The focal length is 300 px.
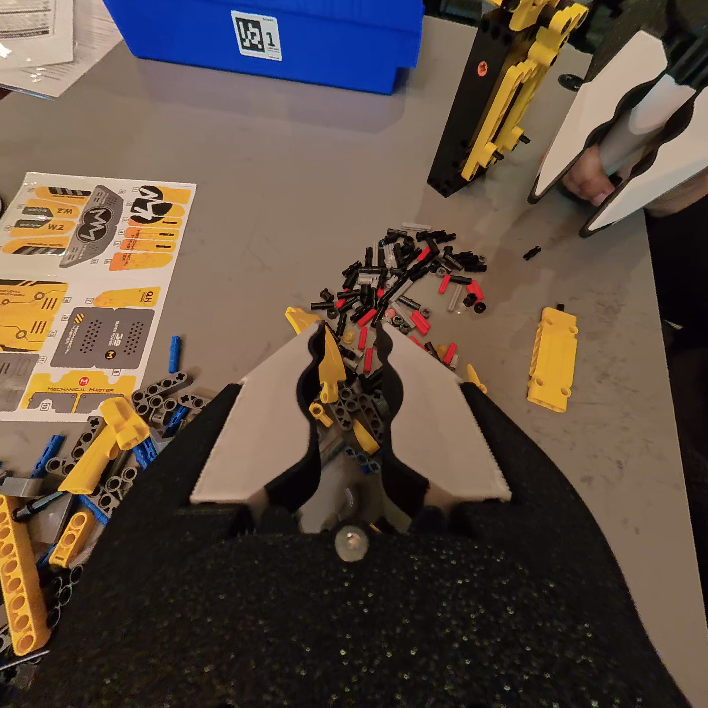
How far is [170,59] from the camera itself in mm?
299

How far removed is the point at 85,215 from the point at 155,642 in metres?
0.29

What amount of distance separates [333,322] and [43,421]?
0.575 ft

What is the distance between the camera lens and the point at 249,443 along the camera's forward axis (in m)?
0.07

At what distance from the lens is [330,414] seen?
7.08 inches

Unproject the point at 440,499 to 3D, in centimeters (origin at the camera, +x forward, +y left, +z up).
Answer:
(6.4, -1.9, -3.1)

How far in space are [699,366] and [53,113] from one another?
0.58 m

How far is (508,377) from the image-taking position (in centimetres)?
19.9

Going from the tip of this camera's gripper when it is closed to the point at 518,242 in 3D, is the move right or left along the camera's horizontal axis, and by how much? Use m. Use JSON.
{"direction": "right", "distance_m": 0.135}

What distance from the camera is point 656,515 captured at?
172 mm

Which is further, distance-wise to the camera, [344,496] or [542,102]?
[542,102]

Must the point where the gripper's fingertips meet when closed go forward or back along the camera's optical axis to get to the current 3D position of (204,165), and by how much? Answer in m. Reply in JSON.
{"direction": "forward", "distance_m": 0.099}

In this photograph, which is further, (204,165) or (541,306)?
(204,165)

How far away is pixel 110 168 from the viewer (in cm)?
24.3

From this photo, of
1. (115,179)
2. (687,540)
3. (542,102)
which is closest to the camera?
(687,540)

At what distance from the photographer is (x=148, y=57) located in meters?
0.30

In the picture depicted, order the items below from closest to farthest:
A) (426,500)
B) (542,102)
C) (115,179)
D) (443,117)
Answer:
(426,500) → (115,179) → (443,117) → (542,102)

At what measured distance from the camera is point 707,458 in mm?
194

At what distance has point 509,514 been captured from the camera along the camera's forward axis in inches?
2.37

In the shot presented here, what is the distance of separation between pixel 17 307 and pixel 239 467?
234 millimetres

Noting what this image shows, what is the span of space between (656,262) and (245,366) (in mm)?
364

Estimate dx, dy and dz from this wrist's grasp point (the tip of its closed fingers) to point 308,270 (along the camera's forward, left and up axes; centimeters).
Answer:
(6.7, 3.4, 4.7)

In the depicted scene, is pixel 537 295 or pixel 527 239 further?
pixel 527 239

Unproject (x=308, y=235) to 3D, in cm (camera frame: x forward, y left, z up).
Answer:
(23.2, 3.6, 9.3)

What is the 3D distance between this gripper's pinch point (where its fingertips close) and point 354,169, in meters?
0.19

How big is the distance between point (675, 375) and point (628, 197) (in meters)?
0.17

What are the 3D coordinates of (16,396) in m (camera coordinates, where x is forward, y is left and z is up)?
(0.171, 0.194, -0.025)
